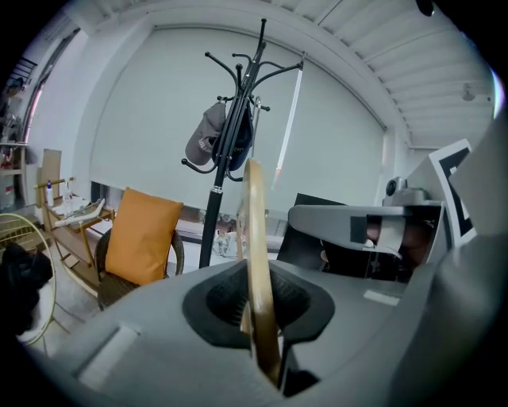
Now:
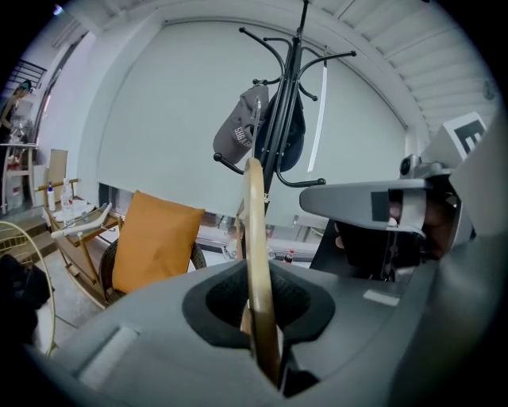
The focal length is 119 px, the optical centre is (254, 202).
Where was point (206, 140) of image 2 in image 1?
[186, 144]
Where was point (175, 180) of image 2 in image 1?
[160, 178]
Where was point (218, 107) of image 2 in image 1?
[197, 115]
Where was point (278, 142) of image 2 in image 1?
[227, 148]
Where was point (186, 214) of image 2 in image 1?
[168, 207]
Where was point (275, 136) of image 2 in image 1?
[225, 144]
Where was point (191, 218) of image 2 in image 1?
[172, 210]
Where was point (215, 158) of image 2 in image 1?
[182, 162]
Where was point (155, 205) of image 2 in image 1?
[142, 200]
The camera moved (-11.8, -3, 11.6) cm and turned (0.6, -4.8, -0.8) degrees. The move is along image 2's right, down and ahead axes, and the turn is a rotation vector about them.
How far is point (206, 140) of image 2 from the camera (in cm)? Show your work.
Same point in image 1: (186, 144)
Lens distortion: too large to triangulate
Depth by eye ≈ 65.7 cm
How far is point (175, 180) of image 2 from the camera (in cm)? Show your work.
Same point in image 1: (160, 178)
Lens distortion: too large to triangulate
Depth by eye ≈ 67.6 cm
